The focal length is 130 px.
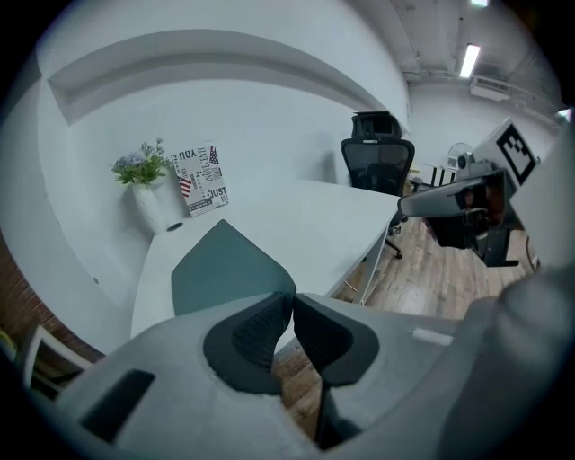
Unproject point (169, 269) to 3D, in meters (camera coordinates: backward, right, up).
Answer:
(-0.232, -0.256, -0.089)

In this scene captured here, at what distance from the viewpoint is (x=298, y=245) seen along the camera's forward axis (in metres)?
0.265

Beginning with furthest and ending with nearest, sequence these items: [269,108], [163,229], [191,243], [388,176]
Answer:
[388,176], [269,108], [163,229], [191,243]

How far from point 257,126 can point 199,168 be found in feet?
1.168

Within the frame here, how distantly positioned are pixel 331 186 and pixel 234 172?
18.21 inches

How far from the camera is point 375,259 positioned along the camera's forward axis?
573 millimetres

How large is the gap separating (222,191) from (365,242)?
54.7cm

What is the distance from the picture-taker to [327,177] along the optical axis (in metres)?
1.024

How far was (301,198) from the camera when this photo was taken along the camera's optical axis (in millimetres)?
509

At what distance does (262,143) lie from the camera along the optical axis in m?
0.618

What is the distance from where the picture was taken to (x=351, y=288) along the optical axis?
923mm

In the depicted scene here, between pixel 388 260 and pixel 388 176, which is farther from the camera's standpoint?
pixel 388 260

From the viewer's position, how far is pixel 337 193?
0.519 meters

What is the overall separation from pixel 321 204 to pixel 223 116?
1.853 feet

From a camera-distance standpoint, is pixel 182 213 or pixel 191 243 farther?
pixel 182 213

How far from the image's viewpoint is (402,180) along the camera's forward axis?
2.309 ft

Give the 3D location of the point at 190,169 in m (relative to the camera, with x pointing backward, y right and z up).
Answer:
(-0.419, -0.363, 0.219)
